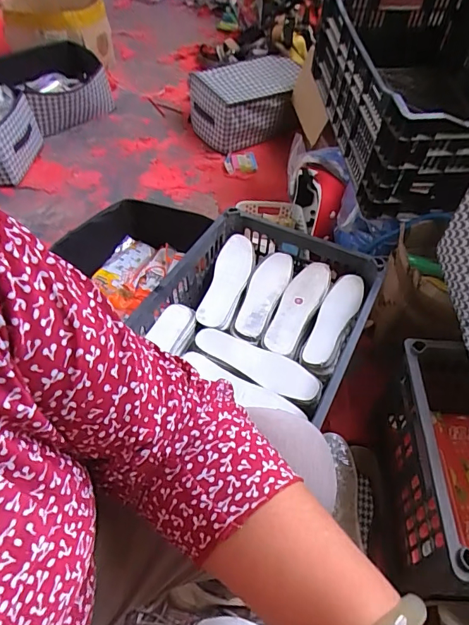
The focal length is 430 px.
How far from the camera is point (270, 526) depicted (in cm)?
26.7

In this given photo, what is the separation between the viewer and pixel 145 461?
0.293m

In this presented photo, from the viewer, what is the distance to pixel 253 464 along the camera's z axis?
0.970 feet

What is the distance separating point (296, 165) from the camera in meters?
1.309

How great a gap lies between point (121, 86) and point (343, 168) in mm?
1618

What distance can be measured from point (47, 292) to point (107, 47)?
2.466 m

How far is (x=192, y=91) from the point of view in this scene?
6.098 feet

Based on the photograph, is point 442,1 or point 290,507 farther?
point 442,1

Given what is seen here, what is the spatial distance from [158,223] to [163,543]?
80.8 centimetres

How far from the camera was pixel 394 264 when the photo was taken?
2.940 ft

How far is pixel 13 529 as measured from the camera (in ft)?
0.702

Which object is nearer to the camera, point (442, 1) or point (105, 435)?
point (105, 435)

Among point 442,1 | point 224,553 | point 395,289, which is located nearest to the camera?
point 224,553

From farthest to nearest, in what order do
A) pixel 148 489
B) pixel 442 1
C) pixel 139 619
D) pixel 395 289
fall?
pixel 442 1, pixel 395 289, pixel 139 619, pixel 148 489

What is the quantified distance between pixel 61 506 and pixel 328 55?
133.6 cm

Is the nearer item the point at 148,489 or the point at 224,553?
the point at 224,553

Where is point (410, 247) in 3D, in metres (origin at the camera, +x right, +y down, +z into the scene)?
(0.387, -0.144, 0.953)

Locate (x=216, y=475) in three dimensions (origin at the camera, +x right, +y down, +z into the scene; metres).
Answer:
(-0.012, 0.110, 0.291)

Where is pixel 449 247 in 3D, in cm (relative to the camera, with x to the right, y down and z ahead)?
(36.8, -11.2, 73.9)

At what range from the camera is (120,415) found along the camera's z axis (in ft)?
0.877

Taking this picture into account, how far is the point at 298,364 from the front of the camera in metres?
0.734

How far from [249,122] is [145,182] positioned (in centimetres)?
47.0

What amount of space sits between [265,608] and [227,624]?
455 millimetres
